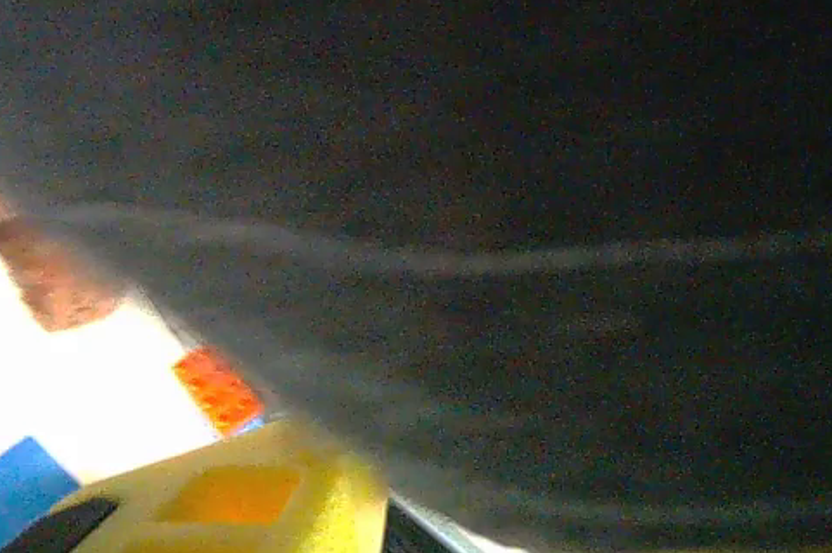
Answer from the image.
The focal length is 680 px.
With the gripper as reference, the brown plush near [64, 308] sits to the left.
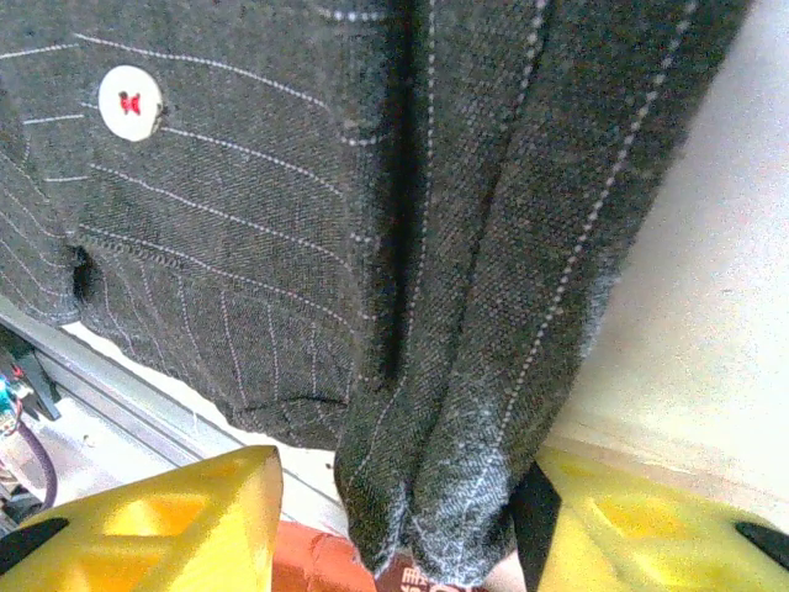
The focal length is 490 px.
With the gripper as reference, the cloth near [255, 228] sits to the left.
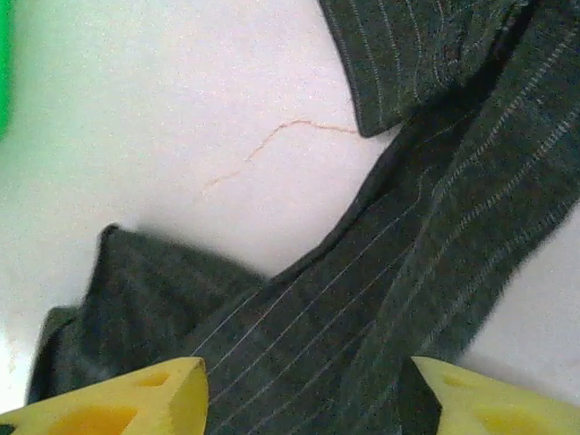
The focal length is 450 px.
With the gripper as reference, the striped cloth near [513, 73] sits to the right.
